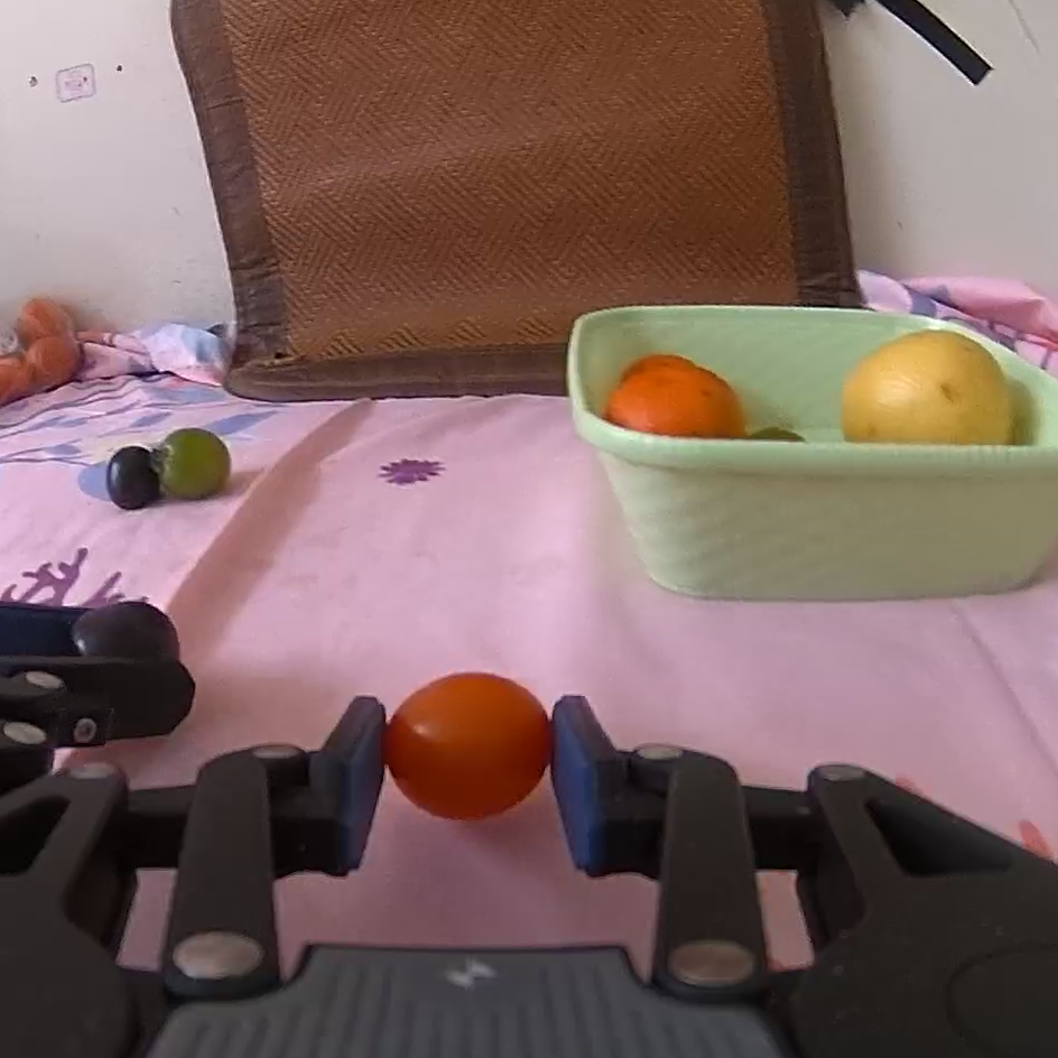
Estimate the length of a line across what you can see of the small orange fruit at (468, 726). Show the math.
Physical span ≈ 2.5 cm
Edge pixels: (468, 673), (468, 820)
Span in the image = 820 - 673 = 147 px
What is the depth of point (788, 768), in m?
0.169
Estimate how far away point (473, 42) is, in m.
0.428
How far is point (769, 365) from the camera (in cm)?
33.6
